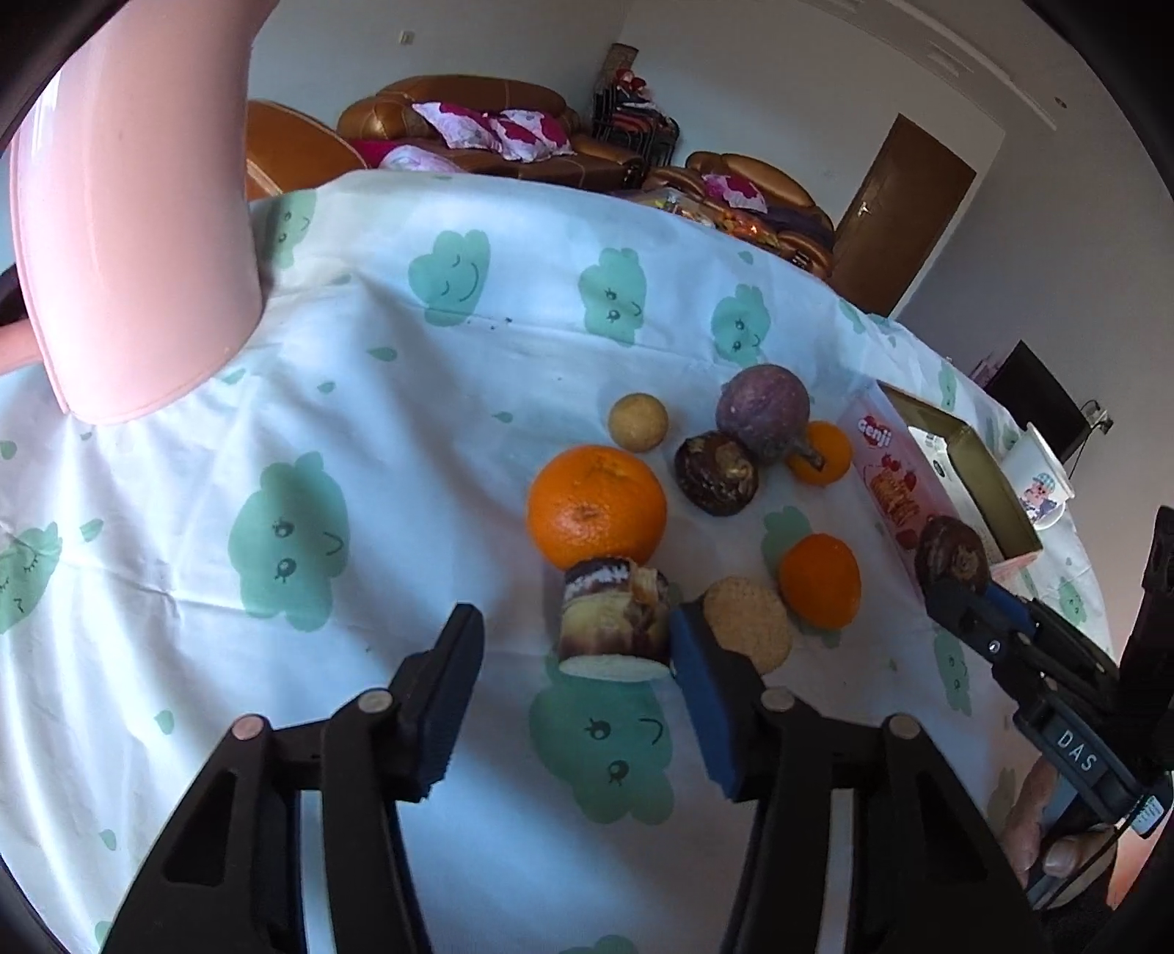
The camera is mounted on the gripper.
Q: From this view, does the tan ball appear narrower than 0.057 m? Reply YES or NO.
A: YES.
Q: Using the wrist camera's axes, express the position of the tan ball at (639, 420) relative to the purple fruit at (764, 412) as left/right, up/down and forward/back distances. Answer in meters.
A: 0.058 m to the left, 0.006 m down, 0.002 m back.
